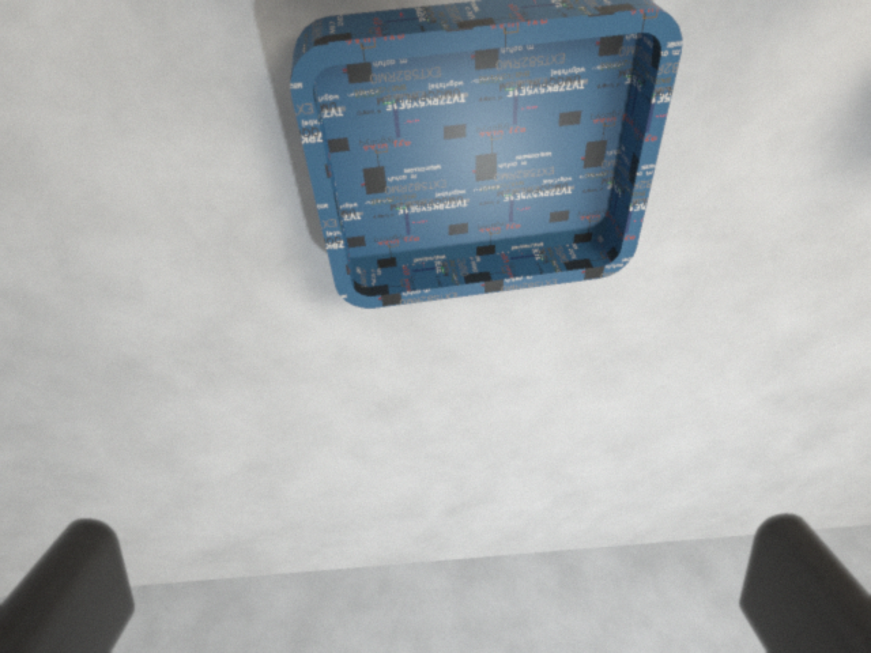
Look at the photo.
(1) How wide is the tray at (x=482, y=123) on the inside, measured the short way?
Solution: Approx. 4.9 inches.
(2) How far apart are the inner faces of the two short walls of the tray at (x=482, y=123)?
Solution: Approx. 5.8 inches.
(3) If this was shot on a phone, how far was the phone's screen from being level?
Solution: Approx. 45°.
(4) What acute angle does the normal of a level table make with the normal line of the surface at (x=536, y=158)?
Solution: Approx. 0°.
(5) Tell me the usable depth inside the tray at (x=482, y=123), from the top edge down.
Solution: Approx. 0.9 inches.
